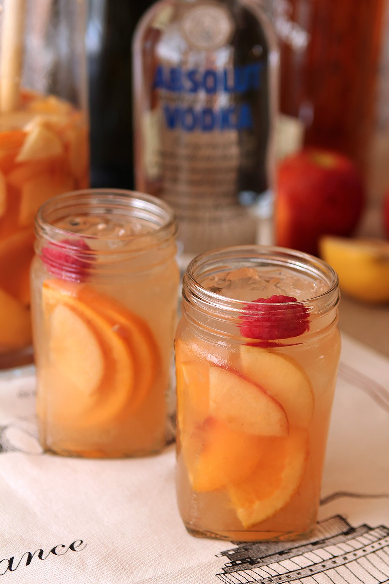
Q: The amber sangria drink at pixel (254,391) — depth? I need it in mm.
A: 430 mm
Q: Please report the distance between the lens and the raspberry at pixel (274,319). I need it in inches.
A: 16.8 in
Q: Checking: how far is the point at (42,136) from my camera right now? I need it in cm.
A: 53.5 cm
